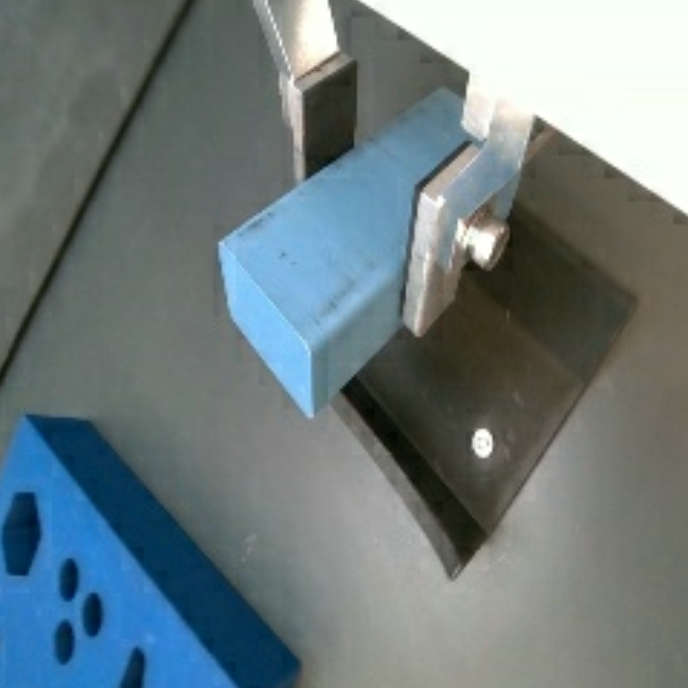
Input: Which is at a greater distance from the camera, the surface at (87, 73) or the surface at (436, 470)?
Output: The surface at (87, 73)
Input: Which is at a greater distance from the camera, the surface at (260, 148) or the surface at (217, 620)?
Output: The surface at (260, 148)
Input: Which is at a greater distance from the camera, the surface at (600, 387) or the surface at (61, 289)?
Output: The surface at (61, 289)
Input: how far apart the surface at (61, 289) and the surface at (436, 470)
Output: 347mm
Input: How far do you reckon the surface at (600, 387) is from the surface at (217, 620)?
Output: 219mm
Input: Report the depth value at the surface at (453, 346).
Output: 237mm
